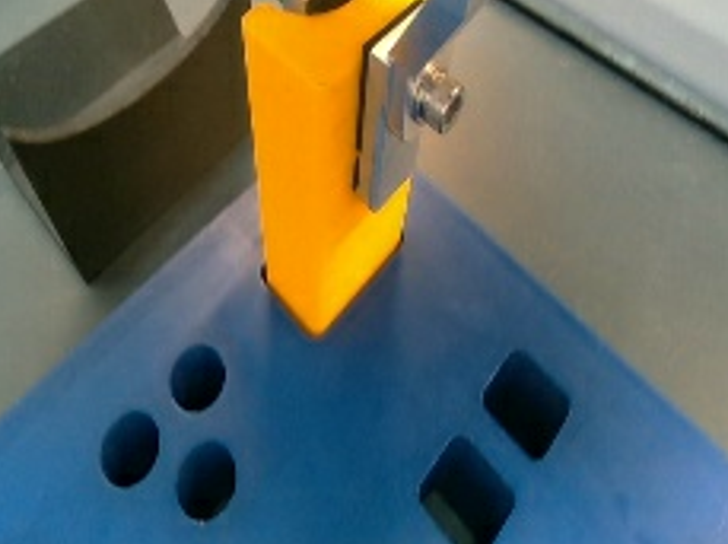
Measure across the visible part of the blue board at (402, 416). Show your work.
True size ≈ 21.9 cm
Endpoints: (7, 416), (678, 416)
Apparent size = 678 − 7 = 671 px
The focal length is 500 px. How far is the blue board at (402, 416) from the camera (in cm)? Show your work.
Depth = focal length × true size / apparent size = 500 × 21.9 / 671 = 16.3 cm
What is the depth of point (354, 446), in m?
0.16
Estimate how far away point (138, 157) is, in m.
0.23
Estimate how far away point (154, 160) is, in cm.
24.1
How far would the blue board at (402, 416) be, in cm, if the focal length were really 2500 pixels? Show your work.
Depth = focal length × true size / apparent size = 2500 × 21.9 / 671 = 81.6 cm
